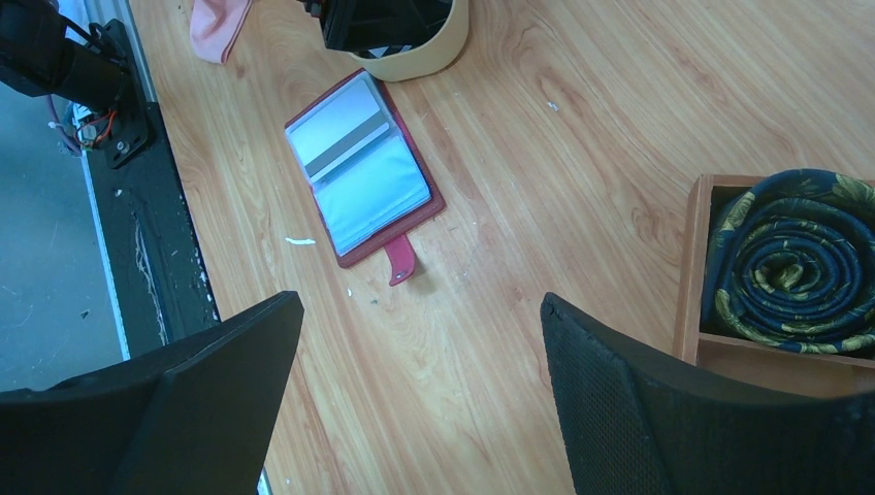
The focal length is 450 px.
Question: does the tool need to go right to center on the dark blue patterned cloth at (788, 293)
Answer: yes

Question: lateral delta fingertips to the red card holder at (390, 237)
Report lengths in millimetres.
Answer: left: 30 millimetres

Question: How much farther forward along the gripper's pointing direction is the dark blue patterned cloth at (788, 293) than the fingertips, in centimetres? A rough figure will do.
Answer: around 5 centimetres

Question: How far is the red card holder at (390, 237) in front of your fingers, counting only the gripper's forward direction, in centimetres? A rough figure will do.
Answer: around 16 centimetres

